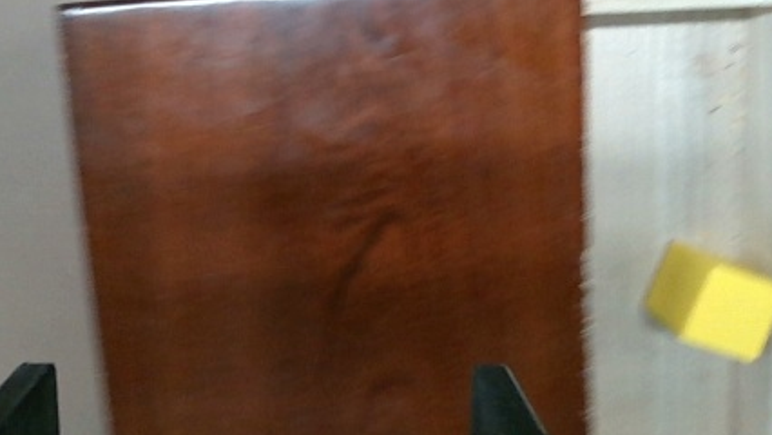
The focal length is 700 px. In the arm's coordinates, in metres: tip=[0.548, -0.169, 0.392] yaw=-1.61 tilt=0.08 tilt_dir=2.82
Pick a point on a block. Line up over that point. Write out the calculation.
Block: at (722, 307)
Where the gripper would land: (298, 185)
Error right in the image ≈ 0.242 m
Error up in the image ≈ -0.088 m
Image right, in the arm's axes = (cos(yaw), sin(yaw)) = (cos(-1.61), sin(-1.61)) = (-0.039, -0.999)
Image up, in the arm's axes = (-sin(yaw), cos(yaw)) = (0.999, -0.039)
Move = error right × image right + error up × image up = 0.242 × (-0.039, -0.999) + (-0.088) × (0.999, -0.039) = (-0.097, -0.238) m
Target = tip + move = (0.548, -0.169) + (-0.097, -0.238) = (0.451, -0.407) m
Length of the move = √((-0.097)² + (-0.238)²) = 0.257 m
Already lined up (within 0.02 m)? 0.257 ≥ 0.02, so no
